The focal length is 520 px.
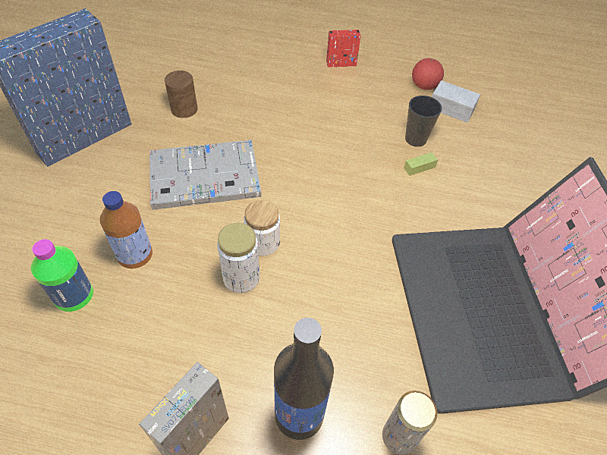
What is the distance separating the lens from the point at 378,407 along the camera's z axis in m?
0.813

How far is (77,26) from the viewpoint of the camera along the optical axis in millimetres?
952

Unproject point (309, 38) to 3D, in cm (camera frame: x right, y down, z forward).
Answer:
(1.7, -51.0, 139.4)

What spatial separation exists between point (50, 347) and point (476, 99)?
1012 millimetres

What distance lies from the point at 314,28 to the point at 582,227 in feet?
2.940

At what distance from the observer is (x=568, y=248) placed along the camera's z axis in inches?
34.63

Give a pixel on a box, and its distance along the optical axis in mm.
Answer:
(343, 48), 1281 mm

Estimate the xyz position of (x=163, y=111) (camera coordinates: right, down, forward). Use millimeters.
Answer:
(-325, -271, 1202)

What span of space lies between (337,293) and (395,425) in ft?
0.923

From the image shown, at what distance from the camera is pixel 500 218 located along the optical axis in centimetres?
104.9

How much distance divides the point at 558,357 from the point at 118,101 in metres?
0.984

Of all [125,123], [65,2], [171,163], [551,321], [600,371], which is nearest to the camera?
[600,371]

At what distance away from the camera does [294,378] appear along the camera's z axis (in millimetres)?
617

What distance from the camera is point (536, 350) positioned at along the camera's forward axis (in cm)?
86.6

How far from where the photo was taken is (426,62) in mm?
1236

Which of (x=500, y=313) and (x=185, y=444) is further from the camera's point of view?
(x=500, y=313)

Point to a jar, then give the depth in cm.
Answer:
(264, 225), 89.8 cm

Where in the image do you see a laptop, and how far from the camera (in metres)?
[514,302], 0.921 metres

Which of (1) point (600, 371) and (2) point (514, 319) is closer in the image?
(1) point (600, 371)

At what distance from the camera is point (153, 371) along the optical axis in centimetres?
83.5
